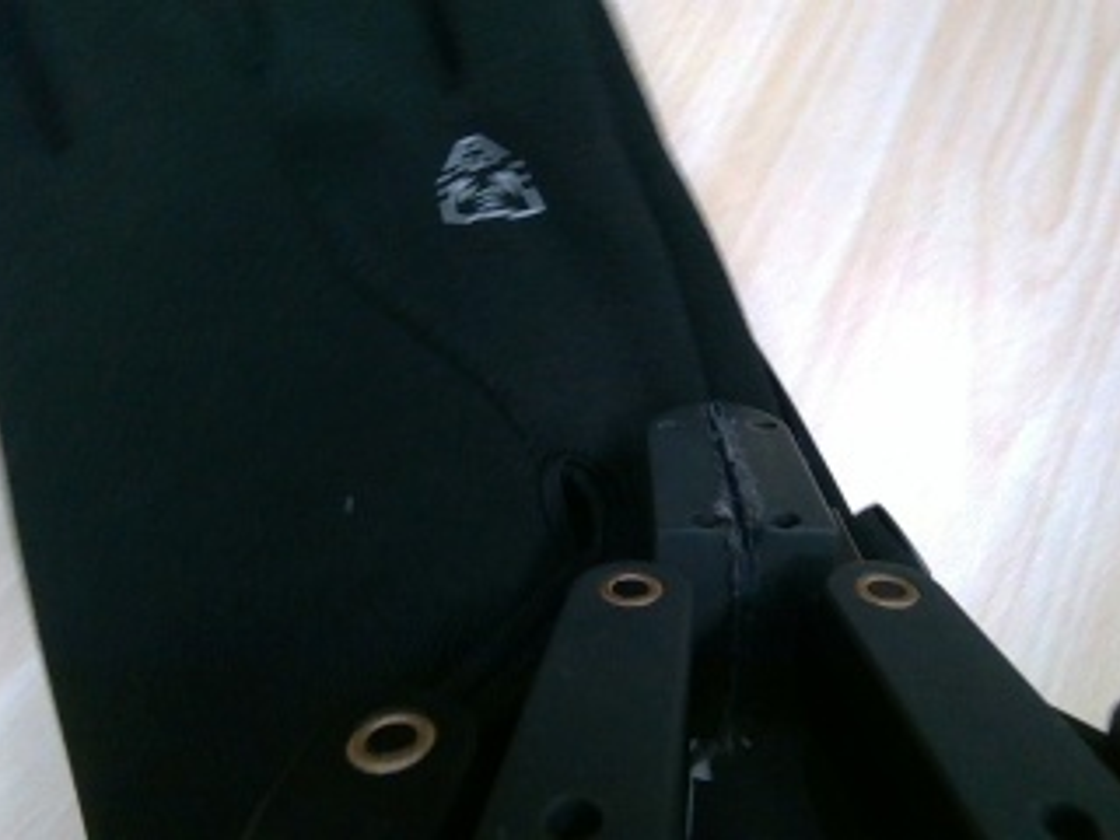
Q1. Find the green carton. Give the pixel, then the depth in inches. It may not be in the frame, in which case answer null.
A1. null

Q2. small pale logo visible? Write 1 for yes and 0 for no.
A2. 1

